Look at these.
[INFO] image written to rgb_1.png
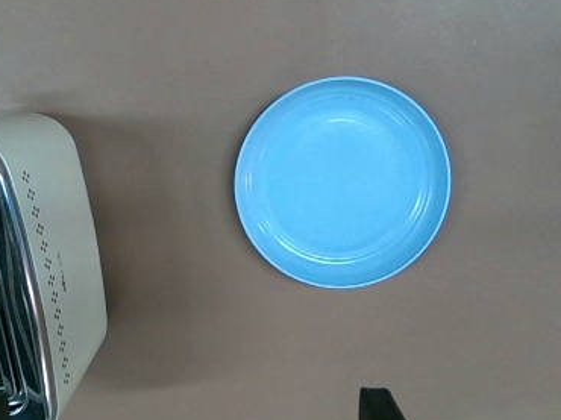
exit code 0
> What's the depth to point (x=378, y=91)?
21.3 inches
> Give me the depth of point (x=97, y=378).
23.8 inches
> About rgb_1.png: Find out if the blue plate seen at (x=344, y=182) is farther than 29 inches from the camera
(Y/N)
N
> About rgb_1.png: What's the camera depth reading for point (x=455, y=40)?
21.7 inches
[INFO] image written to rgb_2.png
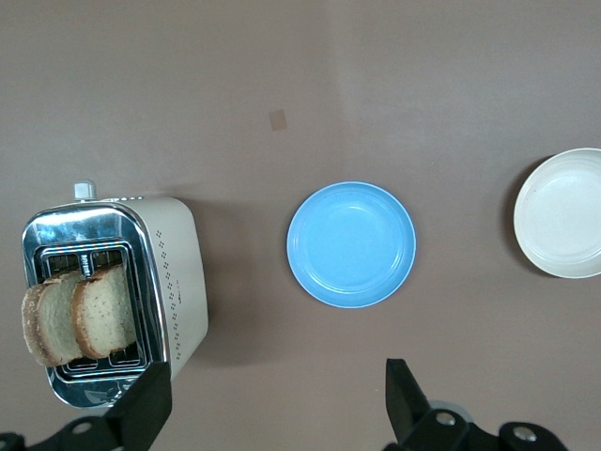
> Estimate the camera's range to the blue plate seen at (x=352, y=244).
22.8 inches
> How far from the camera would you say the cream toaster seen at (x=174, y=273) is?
18.5 inches
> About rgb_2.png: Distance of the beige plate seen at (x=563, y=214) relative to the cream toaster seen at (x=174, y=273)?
23.0 inches
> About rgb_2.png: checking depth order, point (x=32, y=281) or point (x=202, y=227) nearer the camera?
point (x=32, y=281)
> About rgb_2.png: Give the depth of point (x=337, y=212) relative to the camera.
22.5 inches
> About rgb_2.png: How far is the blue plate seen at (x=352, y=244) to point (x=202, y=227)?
9.6 inches
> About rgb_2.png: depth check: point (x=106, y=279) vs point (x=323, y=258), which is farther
point (x=323, y=258)
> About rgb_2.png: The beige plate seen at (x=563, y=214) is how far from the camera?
22.0 inches
